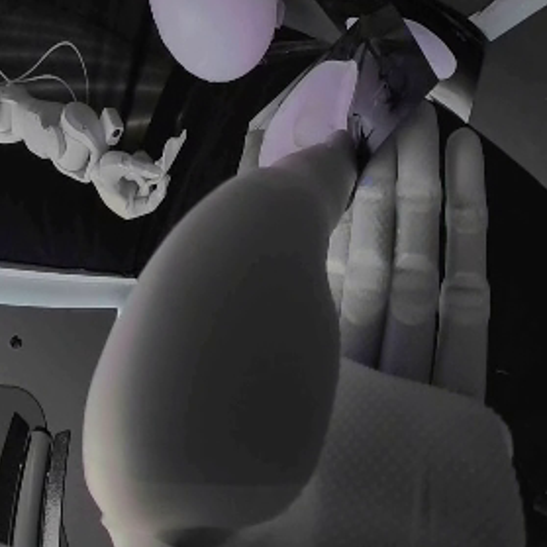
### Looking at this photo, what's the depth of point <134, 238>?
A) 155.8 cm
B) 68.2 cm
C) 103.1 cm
A)

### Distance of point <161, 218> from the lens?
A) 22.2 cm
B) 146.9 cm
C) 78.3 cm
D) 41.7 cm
B)

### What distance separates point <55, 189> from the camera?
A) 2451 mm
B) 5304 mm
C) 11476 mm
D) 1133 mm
D)

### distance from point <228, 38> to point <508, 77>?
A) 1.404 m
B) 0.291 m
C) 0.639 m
B)

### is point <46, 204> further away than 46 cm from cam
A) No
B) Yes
B)

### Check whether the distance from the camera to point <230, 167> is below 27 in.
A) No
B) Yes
A)

